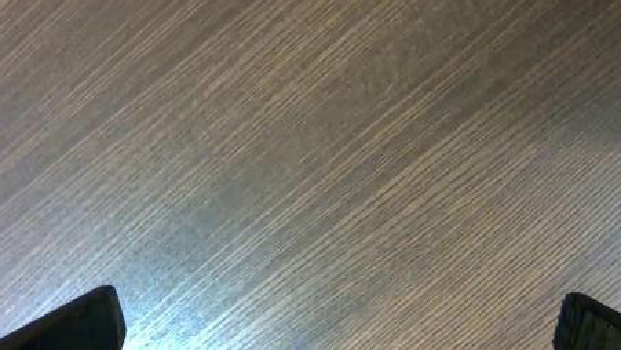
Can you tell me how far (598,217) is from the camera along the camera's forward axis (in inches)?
8.07

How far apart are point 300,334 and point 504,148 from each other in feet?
0.460

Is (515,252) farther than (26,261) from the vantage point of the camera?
No

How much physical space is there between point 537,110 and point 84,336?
0.676 feet

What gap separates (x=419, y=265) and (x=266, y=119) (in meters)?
0.109

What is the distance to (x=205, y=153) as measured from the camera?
247 mm

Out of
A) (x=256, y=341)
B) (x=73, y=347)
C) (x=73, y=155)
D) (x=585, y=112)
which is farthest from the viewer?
(x=73, y=155)

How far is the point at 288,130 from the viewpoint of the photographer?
9.32 inches

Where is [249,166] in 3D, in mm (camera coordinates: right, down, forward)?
(-32, -5, 241)

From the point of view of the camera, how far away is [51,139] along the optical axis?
266 mm

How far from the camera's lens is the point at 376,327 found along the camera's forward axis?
22.8 cm

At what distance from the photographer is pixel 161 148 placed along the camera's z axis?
0.826ft

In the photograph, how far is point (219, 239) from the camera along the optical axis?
0.805ft

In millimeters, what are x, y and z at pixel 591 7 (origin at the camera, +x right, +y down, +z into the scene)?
(139, -83, 204)

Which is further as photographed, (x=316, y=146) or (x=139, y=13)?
(x=139, y=13)

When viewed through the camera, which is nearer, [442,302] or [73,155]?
[442,302]

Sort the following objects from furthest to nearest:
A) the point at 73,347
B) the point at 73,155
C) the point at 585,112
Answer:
the point at 73,155 > the point at 585,112 > the point at 73,347

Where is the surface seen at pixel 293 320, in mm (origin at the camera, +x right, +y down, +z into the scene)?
(-8, 75, 237)

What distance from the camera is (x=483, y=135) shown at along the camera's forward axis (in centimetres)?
21.6

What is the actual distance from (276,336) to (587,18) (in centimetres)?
22.5

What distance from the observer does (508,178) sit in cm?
21.4

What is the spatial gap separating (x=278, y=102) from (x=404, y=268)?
0.107 m

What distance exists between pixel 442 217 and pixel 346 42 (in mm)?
103
